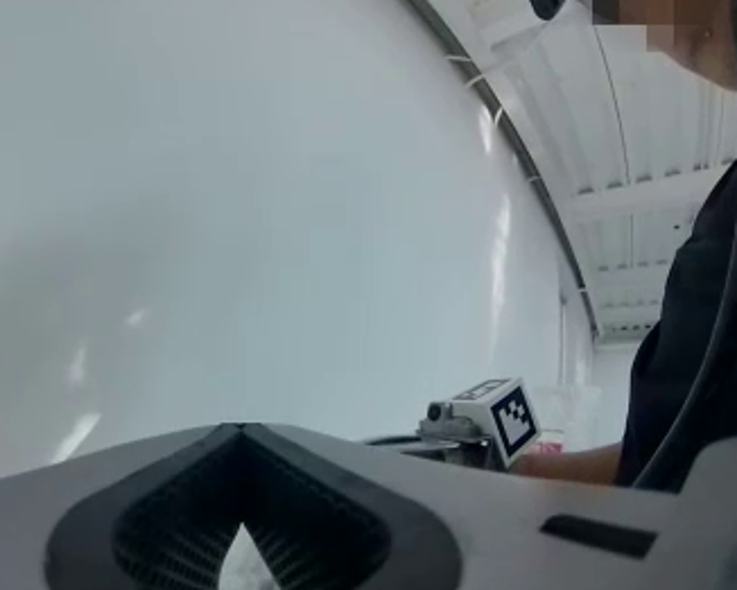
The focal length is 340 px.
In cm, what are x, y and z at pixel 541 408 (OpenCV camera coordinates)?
(112.3, 70.9, 221.2)

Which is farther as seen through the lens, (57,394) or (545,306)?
(545,306)

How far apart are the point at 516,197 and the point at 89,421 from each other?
2.250m

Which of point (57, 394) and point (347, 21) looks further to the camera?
point (347, 21)

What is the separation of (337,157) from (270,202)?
252 millimetres

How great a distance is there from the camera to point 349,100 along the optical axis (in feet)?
2.694

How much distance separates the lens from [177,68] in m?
0.440

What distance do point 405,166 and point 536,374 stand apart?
1.650 metres

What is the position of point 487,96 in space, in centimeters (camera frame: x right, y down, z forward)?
(71.9, -106.0, 179.1)

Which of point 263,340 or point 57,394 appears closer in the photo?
point 57,394

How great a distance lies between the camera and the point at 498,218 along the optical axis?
1.694 meters

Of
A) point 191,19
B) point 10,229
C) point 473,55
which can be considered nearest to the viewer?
point 10,229

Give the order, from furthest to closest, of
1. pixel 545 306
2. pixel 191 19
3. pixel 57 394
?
pixel 545 306, pixel 191 19, pixel 57 394

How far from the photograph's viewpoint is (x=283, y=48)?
64.9 centimetres

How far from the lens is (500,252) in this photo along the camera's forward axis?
1660 millimetres

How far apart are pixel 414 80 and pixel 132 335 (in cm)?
127.0

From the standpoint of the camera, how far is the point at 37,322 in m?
0.280

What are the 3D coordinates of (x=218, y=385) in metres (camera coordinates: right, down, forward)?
(-0.226, 0.148, 0.491)

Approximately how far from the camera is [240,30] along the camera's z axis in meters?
0.554

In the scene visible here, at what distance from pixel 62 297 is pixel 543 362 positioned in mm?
2507

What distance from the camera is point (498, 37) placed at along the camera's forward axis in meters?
1.395

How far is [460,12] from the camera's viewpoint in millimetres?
1299

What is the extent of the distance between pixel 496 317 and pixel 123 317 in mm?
1444
